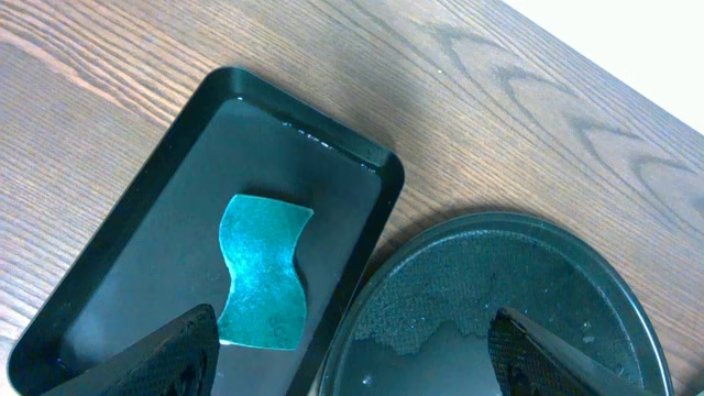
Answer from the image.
So which is further, the point at (553, 233) or the point at (62, 83)? point at (553, 233)
Give me the range from the camera to the point at (553, 311). Measure in cm. Leave out the unit. 36.5
Is the point at (259, 178) farther from the camera than the point at (661, 248), or is it the other way around? point at (661, 248)
What's the camera's distance to the point at (394, 127)? Measure in cm. Leave out the unit. 36.8
Report the depth value at the point at (138, 59). Measure in cm. Leave out the unit. 31.9
I want to know how far the point at (553, 311) is from the point at (62, 83). Measure in cm. Leave out the unit. 50.6
